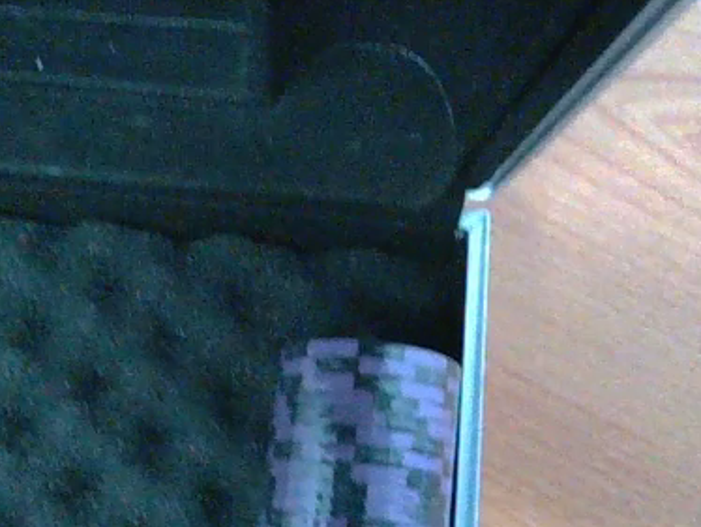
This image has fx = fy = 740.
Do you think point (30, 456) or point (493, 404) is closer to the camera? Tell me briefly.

The nearer to the camera, of point (30, 456) and point (493, 404), is point (30, 456).

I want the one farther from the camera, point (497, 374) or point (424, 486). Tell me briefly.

Comparing point (424, 486) and point (497, 374), the more distant object is point (497, 374).

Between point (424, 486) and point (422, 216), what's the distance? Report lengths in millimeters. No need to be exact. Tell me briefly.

The estimated distance from point (422, 216) to point (424, 486) is 59 millimetres.

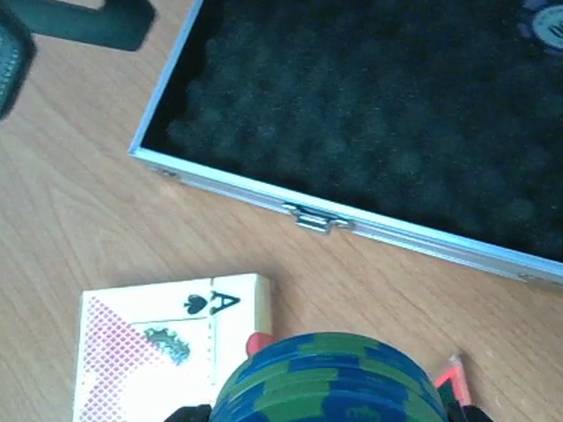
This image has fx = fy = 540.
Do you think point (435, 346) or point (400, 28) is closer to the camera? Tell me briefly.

The nearer to the camera, of point (435, 346) and point (400, 28), is point (435, 346).

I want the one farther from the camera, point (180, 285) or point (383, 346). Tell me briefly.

Comparing point (383, 346) and point (180, 285), the more distant object is point (180, 285).

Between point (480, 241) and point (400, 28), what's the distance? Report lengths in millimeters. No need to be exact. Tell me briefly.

The estimated distance from point (400, 28) to point (480, 241) is 112 millimetres.

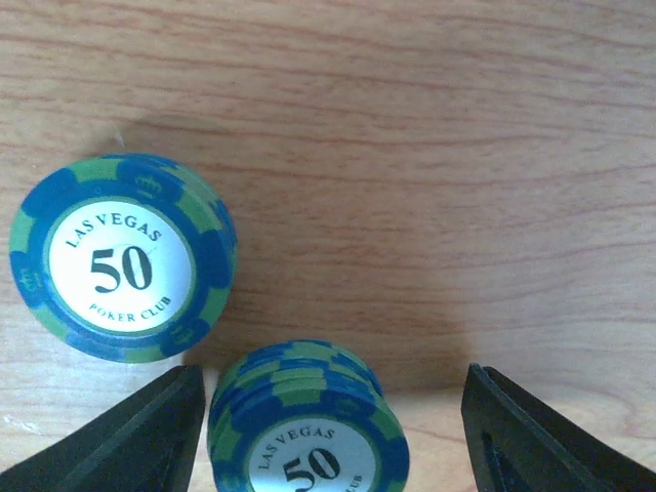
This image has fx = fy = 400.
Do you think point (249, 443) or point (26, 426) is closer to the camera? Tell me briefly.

The nearer to the camera, of point (249, 443) and point (26, 426), is point (249, 443).

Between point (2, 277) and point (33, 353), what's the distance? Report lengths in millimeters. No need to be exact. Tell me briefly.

The estimated distance from point (33, 353) to point (2, 277) is 19 millimetres.

